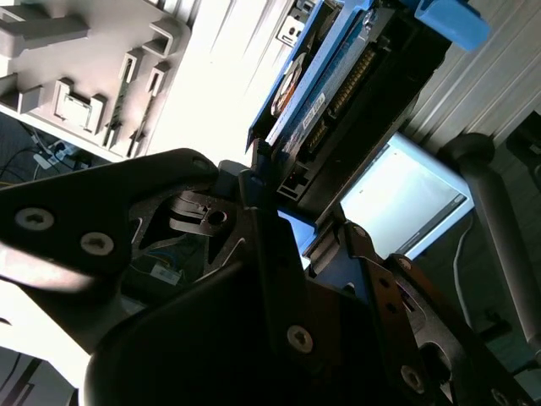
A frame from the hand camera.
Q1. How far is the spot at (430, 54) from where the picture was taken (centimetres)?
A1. The spot at (430, 54) sits about 10.4 cm away.

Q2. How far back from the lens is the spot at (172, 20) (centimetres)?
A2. About 40.8 cm from the camera.

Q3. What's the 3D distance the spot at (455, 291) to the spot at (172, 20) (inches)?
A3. I'd say 70.5 in.

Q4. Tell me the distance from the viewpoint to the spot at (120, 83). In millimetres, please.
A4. The spot at (120, 83) sits about 431 mm away.

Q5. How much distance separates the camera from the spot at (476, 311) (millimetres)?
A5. Approximately 1739 mm.

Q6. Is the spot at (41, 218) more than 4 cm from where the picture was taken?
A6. Yes.

